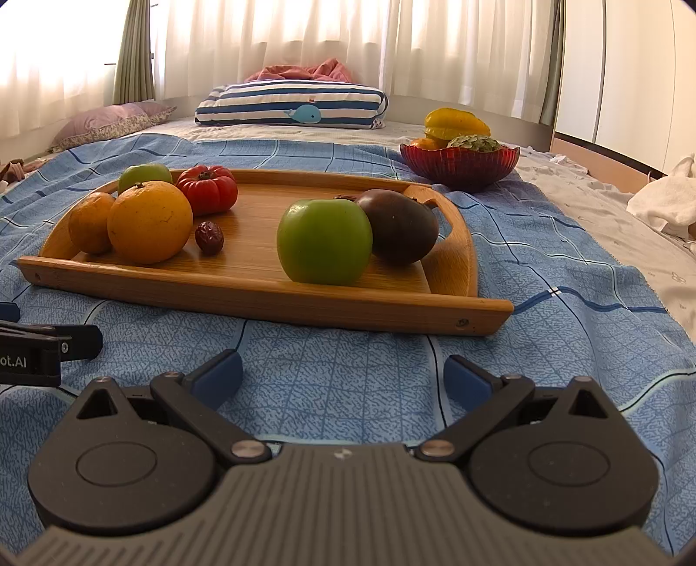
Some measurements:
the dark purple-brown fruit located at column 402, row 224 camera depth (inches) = 8.1
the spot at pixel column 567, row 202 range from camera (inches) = 19.8
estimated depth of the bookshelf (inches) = not found
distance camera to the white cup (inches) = not in view
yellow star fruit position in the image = column 455, row 122
